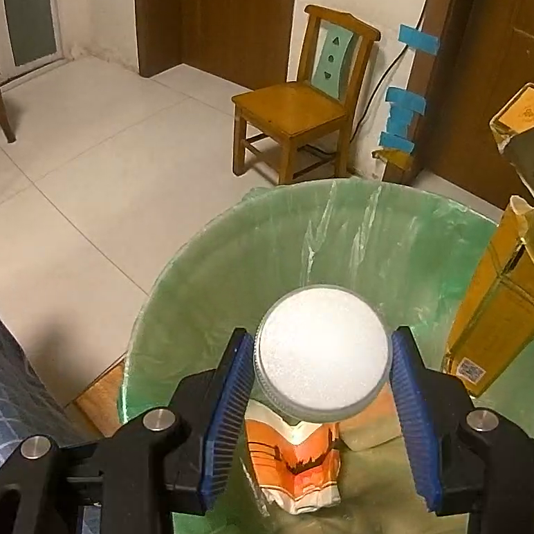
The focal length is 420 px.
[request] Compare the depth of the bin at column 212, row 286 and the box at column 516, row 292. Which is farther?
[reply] the bin
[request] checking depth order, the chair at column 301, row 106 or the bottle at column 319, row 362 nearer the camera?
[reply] the bottle
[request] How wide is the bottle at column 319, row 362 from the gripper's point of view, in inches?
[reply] approximately 1.4 inches
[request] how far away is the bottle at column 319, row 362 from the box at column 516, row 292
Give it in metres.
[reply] approximately 0.062 metres
